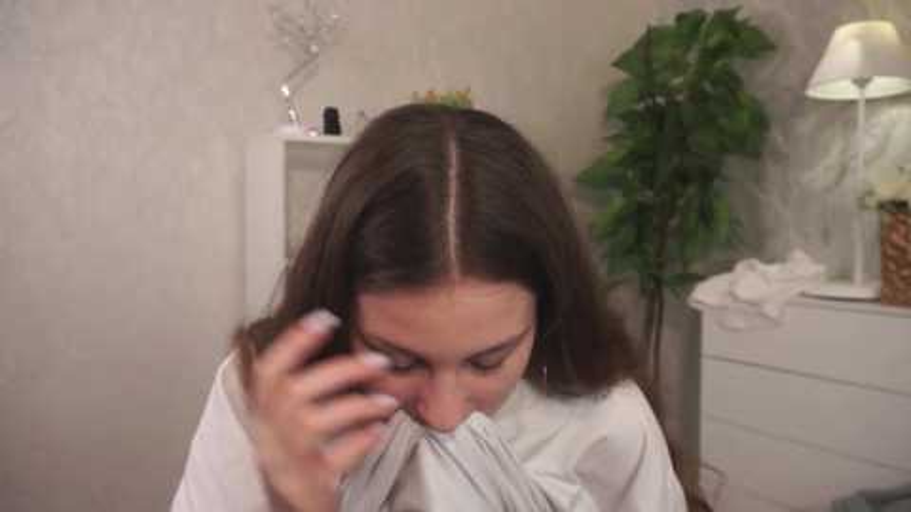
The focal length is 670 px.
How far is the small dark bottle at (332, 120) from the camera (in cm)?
177.4
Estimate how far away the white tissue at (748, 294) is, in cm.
168.7
